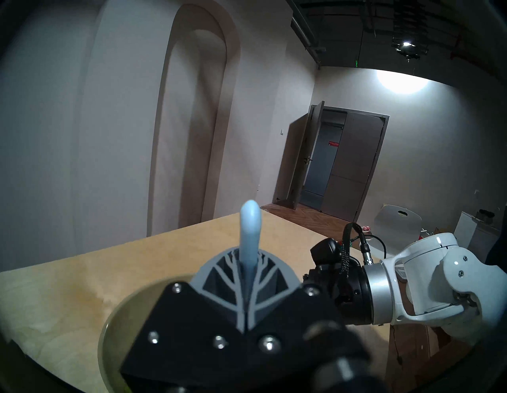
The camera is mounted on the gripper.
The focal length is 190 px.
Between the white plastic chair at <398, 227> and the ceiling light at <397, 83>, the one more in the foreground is the white plastic chair.
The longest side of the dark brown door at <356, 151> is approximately 83.2 inches.
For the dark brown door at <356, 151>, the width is 28.8 inches.
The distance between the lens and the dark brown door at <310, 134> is 157.2 inches.
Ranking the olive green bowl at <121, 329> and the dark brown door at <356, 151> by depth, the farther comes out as the dark brown door.
